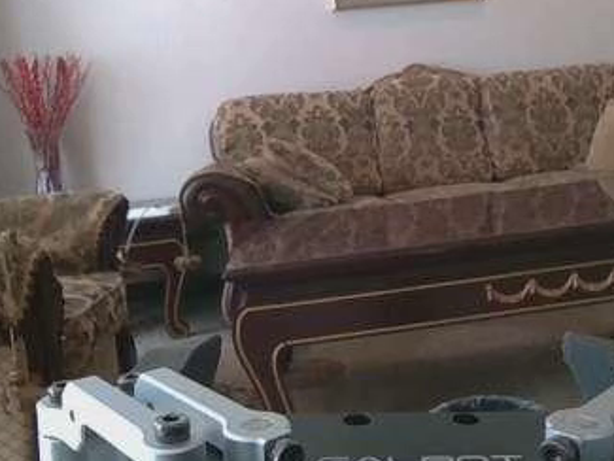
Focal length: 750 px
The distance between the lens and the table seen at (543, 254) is 5.9 feet.
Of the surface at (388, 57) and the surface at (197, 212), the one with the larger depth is the surface at (388, 57).
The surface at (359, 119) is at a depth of 11.5 feet.
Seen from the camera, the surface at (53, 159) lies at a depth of 11.8 feet.
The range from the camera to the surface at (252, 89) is 12.3 feet.
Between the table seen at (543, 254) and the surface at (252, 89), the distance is 7.5 feet.
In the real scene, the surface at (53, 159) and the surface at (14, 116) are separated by 1.1 feet, point to point.
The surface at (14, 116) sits 12.2 feet from the camera.
